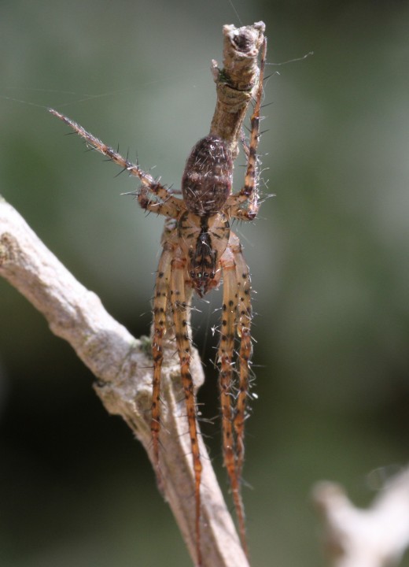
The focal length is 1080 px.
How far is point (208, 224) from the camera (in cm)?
4.0
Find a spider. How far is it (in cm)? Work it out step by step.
Location: (203, 272)
Edge pixels: (199, 564), (262, 44)
Apparent size = √((262 - 199)² + (564 - 44)²) = 524 px
Real size ≈ 1.9 cm
Distance = focal length × real size / apparent size = 1080 × 1.9 / 524 = 3.9 cm
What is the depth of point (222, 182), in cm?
3.9
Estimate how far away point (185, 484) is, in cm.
4.0
